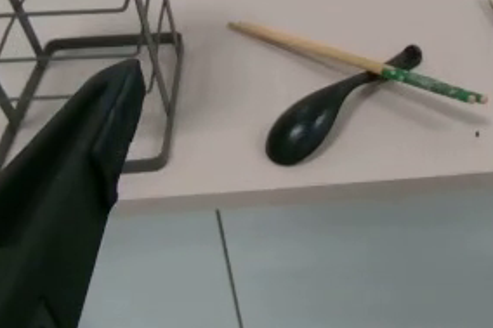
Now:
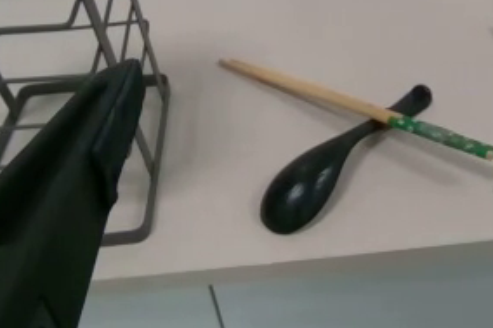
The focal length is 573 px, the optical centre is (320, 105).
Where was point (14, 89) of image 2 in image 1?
[43, 42]
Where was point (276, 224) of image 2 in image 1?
[279, 157]
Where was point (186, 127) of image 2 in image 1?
[199, 77]
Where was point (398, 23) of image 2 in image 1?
out of view
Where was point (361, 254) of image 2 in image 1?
[355, 181]
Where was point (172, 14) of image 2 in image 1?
out of view
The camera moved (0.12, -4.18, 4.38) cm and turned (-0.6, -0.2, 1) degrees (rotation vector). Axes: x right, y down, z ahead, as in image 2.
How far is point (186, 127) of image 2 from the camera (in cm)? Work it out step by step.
Match in image 1: (199, 77)
Lens distortion: small
Without the rotation = (199, 77) rotated by (0.6, 0.2, -1) degrees = (200, 73)
Disparity in y = 73 − 127 = -54 px
Pixels from centre = 73 − 105 = -32 px
Depth = (focal length × move down − pixels from centre × move ahead) / disparity = (573 × (-4.18) − (-32) × 4.38) / (-54) = (-2395.14 − (-140.16)) / (-54) = -2254.98 / (-54) = 41.8 cm
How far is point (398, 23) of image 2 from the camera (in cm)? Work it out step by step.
Match in image 1: out of view, so can't triangulate
Estimated depth ≈ 51.7 cm
